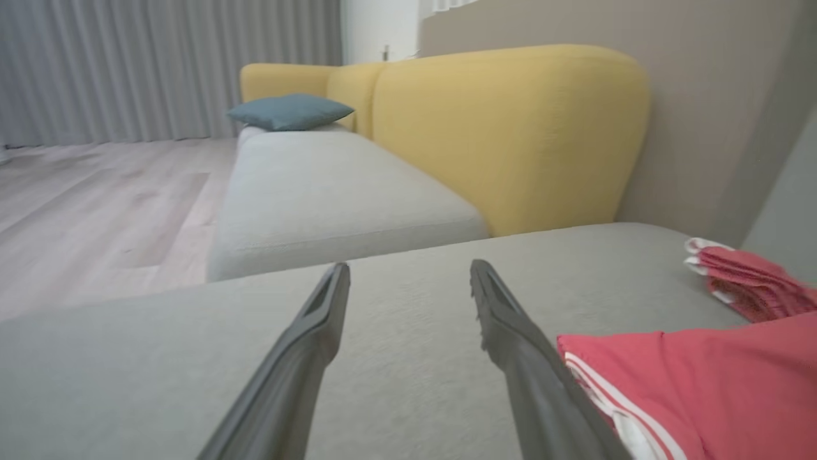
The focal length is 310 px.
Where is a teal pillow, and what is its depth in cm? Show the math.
Position in the image: (296, 112)
Opposite edges: (228, 112), (352, 112)
Apparent span = 352 - 228 = 124 px
Real span ≈ 63.5 cm
Distance = focal length * real span / apparent span = 310 * 63.5 / 124 = 158.8 cm
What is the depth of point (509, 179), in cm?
67.8
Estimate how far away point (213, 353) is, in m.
0.258
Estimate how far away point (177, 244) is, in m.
1.178
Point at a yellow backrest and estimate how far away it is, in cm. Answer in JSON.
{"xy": [517, 122], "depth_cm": 63.3}
